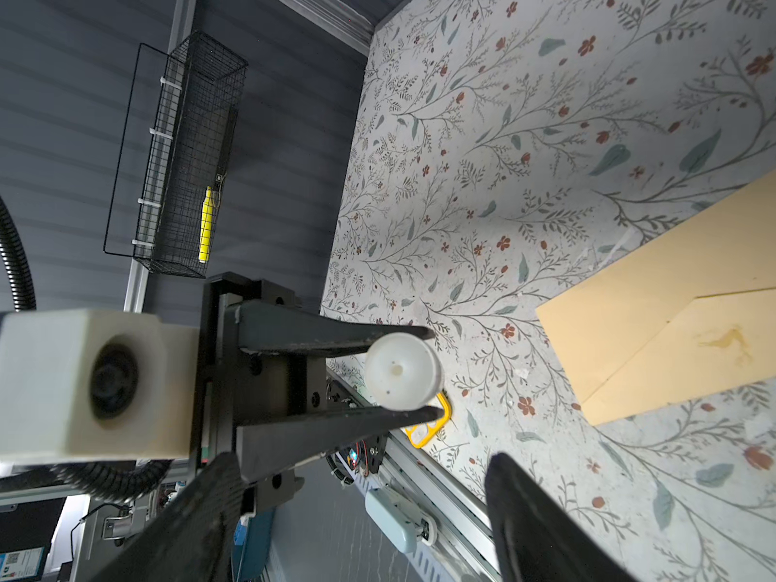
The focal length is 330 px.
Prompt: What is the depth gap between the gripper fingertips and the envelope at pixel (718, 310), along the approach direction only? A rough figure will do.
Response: 13 centimeters.

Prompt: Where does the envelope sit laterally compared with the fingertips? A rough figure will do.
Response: Right 25 centimeters.

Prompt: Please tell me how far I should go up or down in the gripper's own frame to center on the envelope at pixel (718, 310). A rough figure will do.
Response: Down 3 centimeters.

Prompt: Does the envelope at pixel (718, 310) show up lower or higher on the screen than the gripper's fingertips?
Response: Higher.

